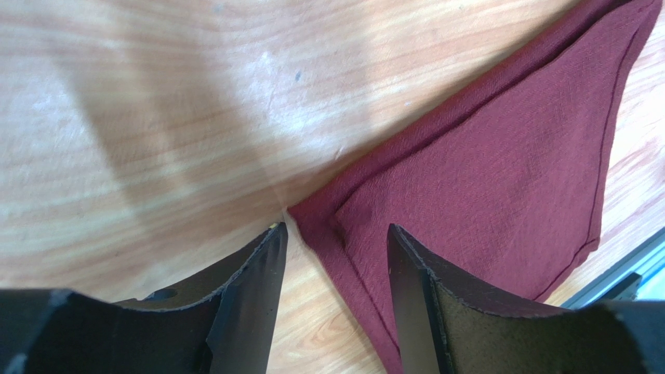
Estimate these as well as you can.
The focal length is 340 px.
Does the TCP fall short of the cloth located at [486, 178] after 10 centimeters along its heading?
No.

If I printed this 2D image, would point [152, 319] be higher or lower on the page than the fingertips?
In the 2D image, point [152, 319] appears lower than the fingertips.

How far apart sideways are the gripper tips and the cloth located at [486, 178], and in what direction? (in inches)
Close to 3.6 inches to the right.

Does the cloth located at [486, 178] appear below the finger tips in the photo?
No.

